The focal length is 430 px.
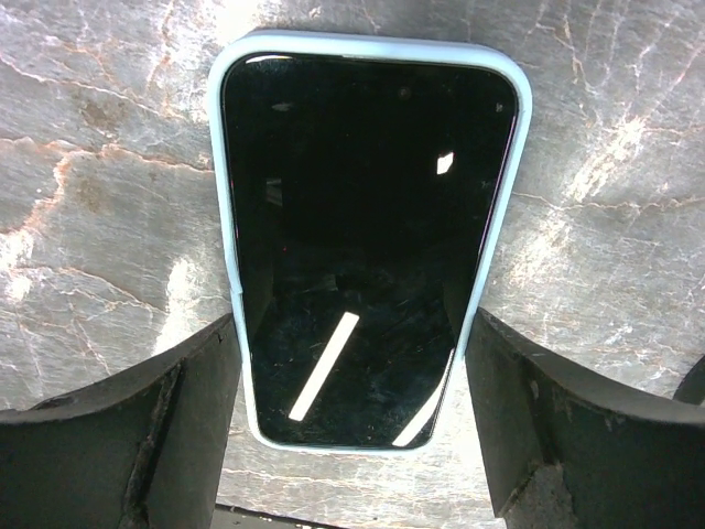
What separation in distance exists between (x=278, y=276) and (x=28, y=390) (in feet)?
0.402

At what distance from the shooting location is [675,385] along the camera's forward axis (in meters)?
0.175

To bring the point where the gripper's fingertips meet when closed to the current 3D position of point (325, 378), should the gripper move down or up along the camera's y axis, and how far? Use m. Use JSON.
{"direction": "down", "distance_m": 0.023}

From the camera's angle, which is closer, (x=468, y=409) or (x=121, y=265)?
(x=121, y=265)

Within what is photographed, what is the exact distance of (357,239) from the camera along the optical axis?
126 mm

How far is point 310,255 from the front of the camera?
12.9 cm

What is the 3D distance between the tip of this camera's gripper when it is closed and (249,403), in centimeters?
5.7

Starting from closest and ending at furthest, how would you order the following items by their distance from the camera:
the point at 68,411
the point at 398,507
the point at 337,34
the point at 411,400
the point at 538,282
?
the point at 68,411 → the point at 337,34 → the point at 538,282 → the point at 411,400 → the point at 398,507

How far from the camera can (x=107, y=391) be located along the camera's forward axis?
8.0 centimetres

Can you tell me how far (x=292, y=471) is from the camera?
20.6cm

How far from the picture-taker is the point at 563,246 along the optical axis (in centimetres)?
13.5

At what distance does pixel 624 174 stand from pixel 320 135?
8.7 centimetres

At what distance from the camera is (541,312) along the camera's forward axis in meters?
0.151

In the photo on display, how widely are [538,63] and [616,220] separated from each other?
2.20 inches

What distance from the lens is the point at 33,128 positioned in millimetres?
112

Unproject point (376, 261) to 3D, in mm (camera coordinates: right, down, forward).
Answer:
(5, -1, 130)

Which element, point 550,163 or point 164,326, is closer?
point 550,163

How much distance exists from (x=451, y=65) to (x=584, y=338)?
113 millimetres

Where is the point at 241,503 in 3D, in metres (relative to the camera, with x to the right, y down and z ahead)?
(-0.061, 0.123, 0.223)

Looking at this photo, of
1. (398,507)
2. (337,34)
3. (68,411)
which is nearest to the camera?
(68,411)

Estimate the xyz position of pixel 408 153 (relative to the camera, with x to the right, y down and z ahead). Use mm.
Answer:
(13, -29, 111)

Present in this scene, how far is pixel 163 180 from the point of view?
12.1cm

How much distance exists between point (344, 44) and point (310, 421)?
13.8 centimetres

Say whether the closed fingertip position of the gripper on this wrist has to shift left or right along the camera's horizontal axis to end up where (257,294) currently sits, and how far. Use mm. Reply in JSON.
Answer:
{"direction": "left", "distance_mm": 31}

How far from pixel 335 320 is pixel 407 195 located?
5.0 centimetres

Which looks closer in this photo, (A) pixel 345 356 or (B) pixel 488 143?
(B) pixel 488 143

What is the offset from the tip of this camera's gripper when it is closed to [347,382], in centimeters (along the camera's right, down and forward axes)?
(-0.3, 2.5, 1.2)
